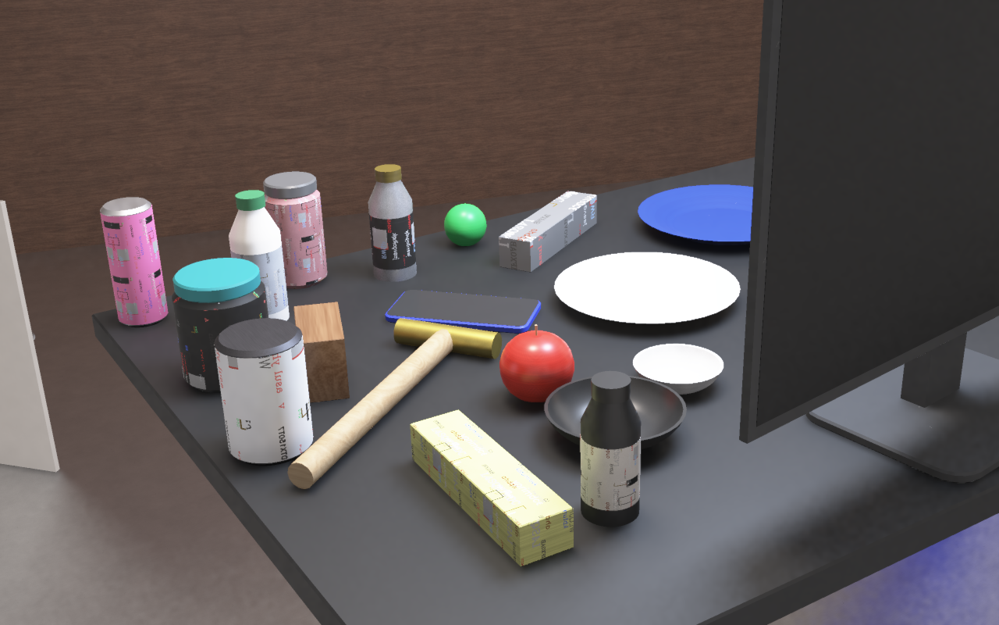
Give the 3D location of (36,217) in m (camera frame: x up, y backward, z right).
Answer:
(0.324, -4.171, -1.583)

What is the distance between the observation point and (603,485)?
93.7 centimetres

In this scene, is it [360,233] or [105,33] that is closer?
[105,33]

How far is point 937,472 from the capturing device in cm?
99.6

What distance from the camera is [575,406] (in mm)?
1109

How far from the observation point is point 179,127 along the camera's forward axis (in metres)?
4.186

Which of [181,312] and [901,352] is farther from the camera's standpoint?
[181,312]

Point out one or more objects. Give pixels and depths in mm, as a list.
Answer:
- phone (466, 310): 1323 mm

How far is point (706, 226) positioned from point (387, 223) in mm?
423

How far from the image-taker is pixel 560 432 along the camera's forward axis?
3.423 ft

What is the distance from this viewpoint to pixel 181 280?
1156 mm

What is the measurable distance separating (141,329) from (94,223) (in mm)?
3099

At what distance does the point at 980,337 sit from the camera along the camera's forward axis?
124.2 centimetres

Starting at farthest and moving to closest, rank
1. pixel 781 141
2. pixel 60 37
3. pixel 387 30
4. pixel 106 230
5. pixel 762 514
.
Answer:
1. pixel 387 30
2. pixel 60 37
3. pixel 106 230
4. pixel 762 514
5. pixel 781 141

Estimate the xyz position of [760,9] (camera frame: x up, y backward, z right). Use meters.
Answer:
(1.141, -4.605, 0.985)

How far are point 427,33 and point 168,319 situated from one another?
3113mm

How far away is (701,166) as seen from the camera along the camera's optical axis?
4791 millimetres

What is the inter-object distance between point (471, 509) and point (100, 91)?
11.437 feet
